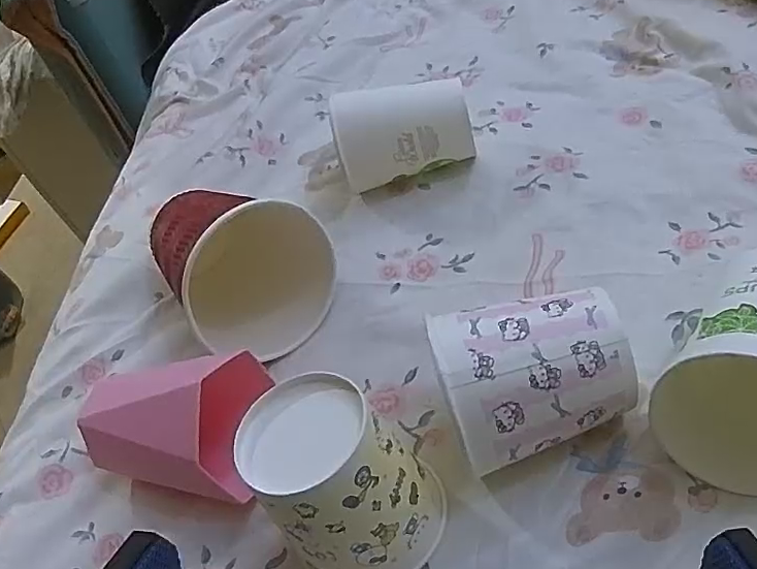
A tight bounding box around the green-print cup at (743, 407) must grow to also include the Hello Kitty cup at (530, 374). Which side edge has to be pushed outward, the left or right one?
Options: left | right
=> left
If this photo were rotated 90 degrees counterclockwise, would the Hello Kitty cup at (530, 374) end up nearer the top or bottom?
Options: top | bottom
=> top
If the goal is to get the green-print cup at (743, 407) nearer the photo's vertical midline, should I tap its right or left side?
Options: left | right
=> right
